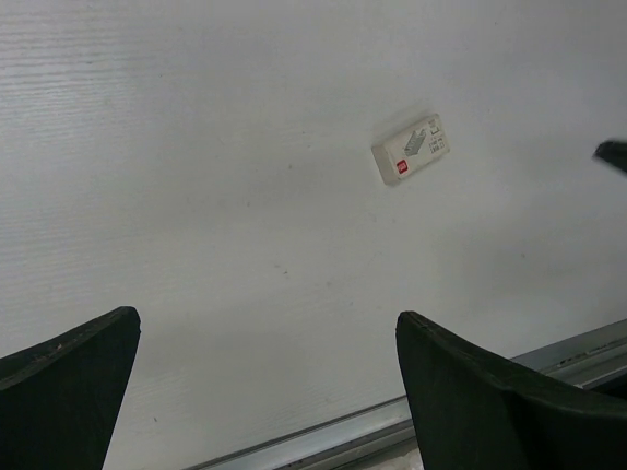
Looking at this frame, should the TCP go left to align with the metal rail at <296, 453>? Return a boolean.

false

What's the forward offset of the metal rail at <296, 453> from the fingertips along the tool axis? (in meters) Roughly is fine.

0.02 m or so.

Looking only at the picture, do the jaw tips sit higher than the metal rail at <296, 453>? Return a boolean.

True.

